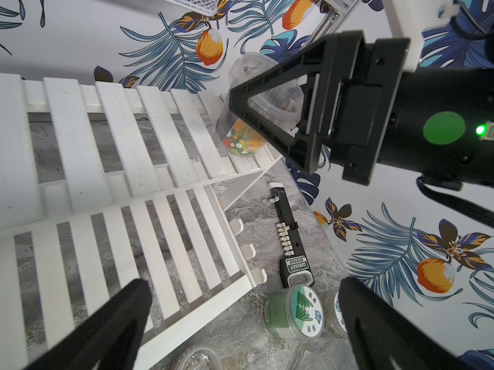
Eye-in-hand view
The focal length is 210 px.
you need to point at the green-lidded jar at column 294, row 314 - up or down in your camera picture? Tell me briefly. Should be down.
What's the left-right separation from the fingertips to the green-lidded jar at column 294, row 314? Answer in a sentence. It comes to 88 mm right.
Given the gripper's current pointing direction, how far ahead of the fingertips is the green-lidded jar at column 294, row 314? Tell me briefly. Around 163 mm to go.
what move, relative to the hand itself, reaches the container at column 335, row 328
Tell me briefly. Approximately 182 mm right, 363 mm down and 179 mm forward.
